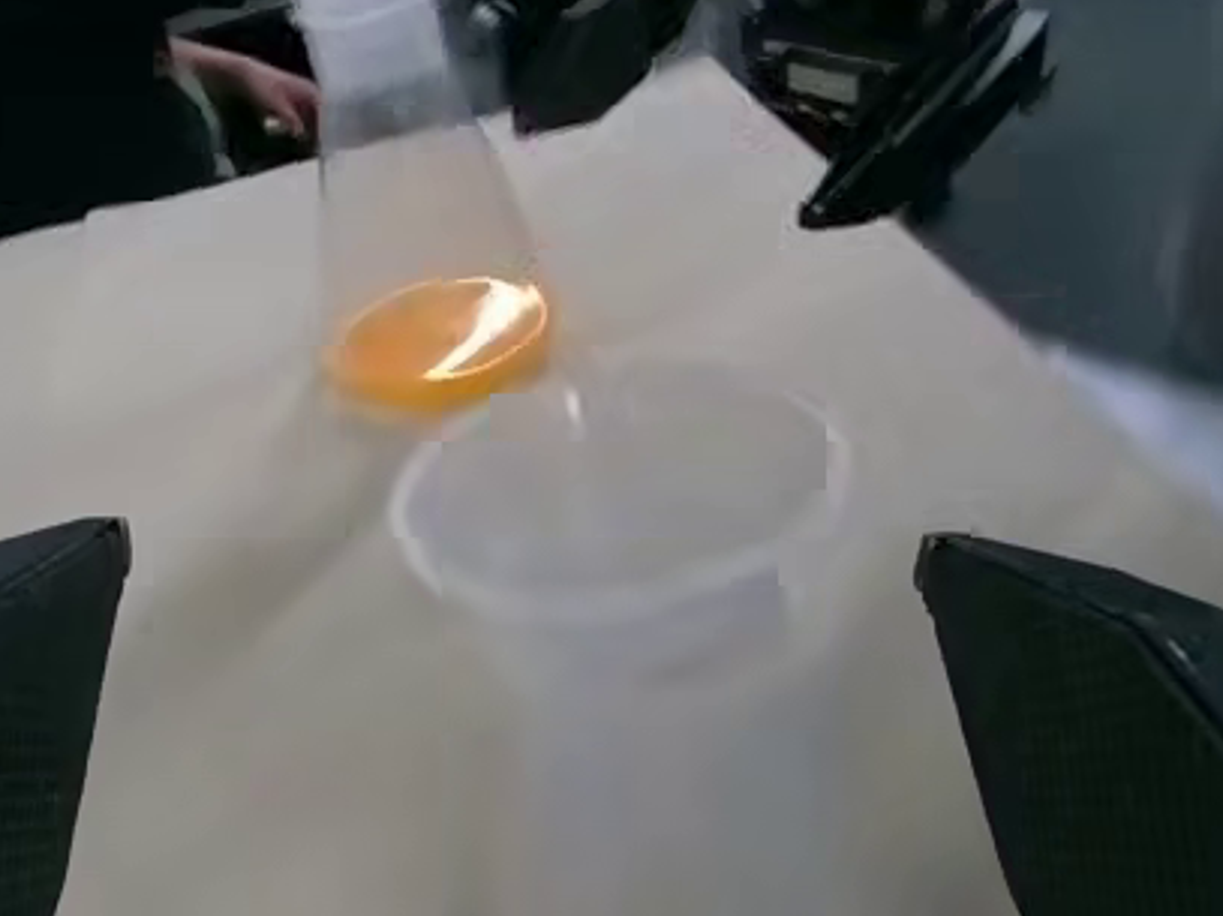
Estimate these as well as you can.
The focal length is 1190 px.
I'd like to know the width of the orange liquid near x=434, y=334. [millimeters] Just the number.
53
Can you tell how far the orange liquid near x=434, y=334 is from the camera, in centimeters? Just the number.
47.4
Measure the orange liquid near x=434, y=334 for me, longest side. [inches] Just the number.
3.5
